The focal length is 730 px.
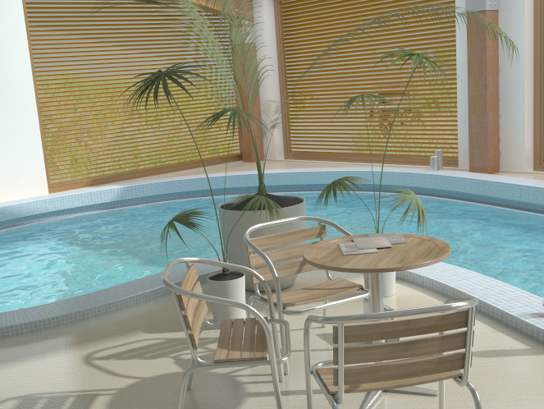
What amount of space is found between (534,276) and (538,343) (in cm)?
227

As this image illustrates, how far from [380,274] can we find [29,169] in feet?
29.0

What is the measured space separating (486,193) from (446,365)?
691 cm

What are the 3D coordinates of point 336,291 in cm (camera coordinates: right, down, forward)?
(36, 49, 410)

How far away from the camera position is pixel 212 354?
4250mm

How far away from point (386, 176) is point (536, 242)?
12.0 feet

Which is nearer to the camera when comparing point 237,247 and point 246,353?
point 246,353

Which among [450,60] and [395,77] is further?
[395,77]

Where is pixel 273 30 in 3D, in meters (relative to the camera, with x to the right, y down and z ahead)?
(0.03, -3.18, 13.49)

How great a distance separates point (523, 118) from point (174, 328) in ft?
22.6

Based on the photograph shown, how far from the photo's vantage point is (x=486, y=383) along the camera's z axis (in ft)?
11.9

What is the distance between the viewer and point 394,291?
5138mm

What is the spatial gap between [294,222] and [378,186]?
5.90 m

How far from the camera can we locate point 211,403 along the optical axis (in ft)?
11.8

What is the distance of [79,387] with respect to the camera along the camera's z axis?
12.8 ft

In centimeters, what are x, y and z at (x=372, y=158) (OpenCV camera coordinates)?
(169, -77, 1231)

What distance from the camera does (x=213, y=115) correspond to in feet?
14.4

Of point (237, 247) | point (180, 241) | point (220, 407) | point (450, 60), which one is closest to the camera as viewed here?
point (220, 407)

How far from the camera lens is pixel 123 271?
291 inches

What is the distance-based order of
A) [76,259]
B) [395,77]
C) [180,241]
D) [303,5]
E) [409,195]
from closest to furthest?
[409,195] < [76,259] < [180,241] < [395,77] < [303,5]

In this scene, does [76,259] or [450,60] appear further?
[450,60]

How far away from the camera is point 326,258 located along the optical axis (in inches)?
134

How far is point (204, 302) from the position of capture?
3680 millimetres
